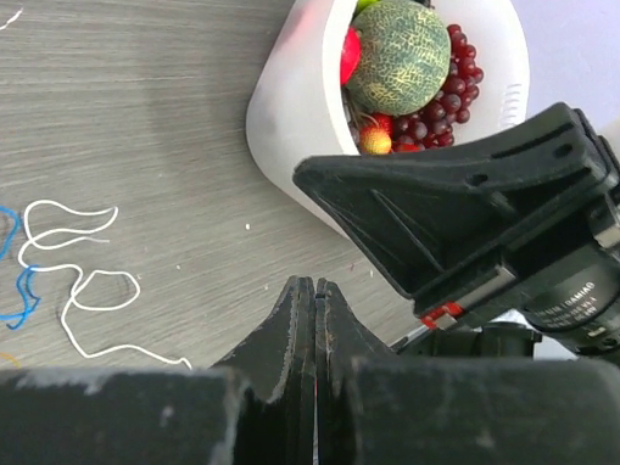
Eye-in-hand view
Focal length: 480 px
Pixel (524, 268) lies at roughly 19 centimeters from the camera.
Between pixel (372, 150) and pixel (7, 173), the one that comes first in depth is pixel (7, 173).
Looking through the camera, pixel (110, 46) is about 38 centimeters away.
Pixel (279, 207) lies at a distance from pixel (537, 151) of about 33 centimeters.
Of pixel (392, 247) and pixel (537, 151), the camera is farther from pixel (392, 247).
The straight-line distance between pixel (7, 173) and pixel (524, 268) is 33 centimeters.
As the crow flies, pixel (110, 46) to pixel (392, 247) is 29 centimeters.
